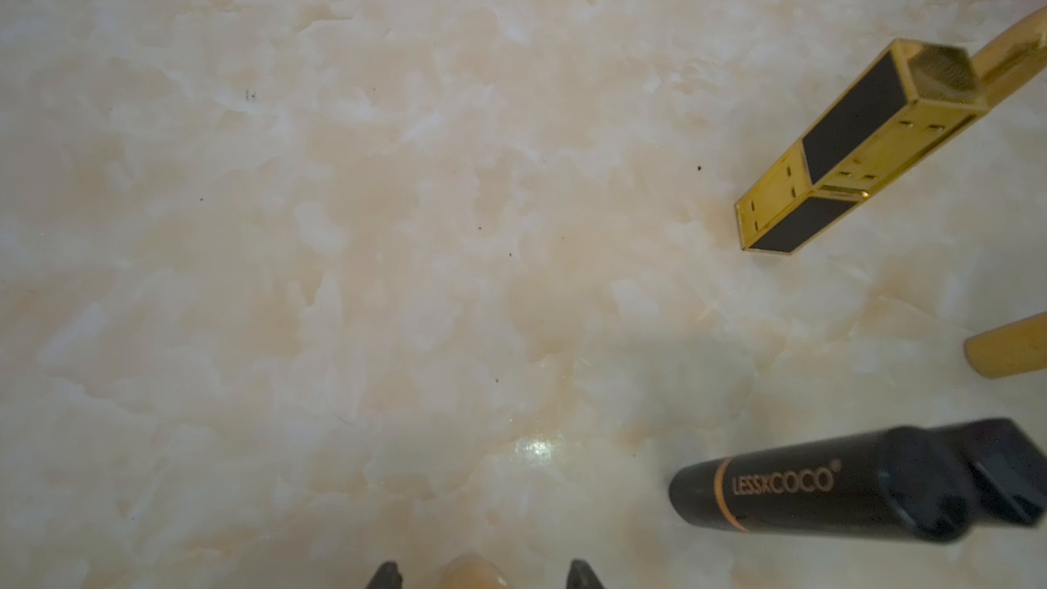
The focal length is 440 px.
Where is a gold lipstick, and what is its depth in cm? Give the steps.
Location: (926, 88)
Opposite edges: (867, 68), (928, 153)
Apparent size = sqrt((928 - 867)^2 + (153 - 68)^2) = 105 px
Actual size ≈ 3.1 cm
Depth = focal length * actual size / apparent size = 440 * 3.1 / 105 = 13.0 cm
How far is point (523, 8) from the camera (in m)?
0.221
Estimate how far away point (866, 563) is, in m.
0.152
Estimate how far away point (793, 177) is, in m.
0.163
